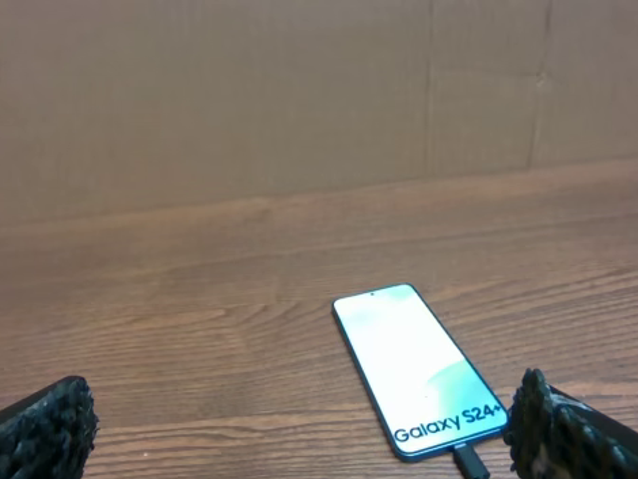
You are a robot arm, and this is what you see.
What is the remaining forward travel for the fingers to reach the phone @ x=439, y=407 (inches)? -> 5.3 inches more.
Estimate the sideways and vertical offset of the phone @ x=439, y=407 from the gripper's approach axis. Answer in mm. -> Move 83 millimetres right and 144 millimetres down.
